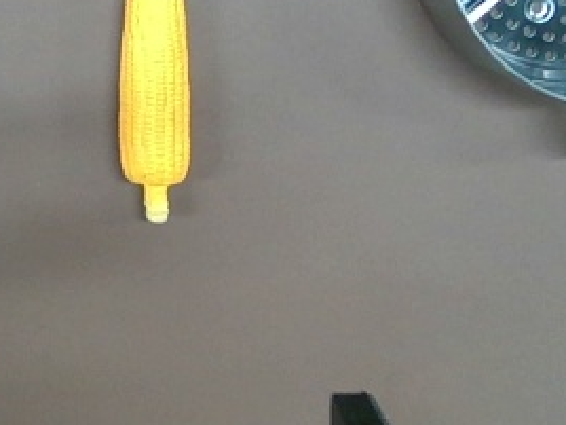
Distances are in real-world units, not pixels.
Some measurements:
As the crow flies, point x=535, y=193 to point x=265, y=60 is 22.7 centimetres.
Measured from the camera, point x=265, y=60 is 60.0 centimetres away.
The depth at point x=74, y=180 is 60.9 centimetres.
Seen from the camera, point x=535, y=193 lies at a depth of 65.2 centimetres.
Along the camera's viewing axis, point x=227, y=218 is 63.1 centimetres out.
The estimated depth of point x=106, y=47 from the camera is 58.3 centimetres.
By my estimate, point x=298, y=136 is 61.9 centimetres from the camera.
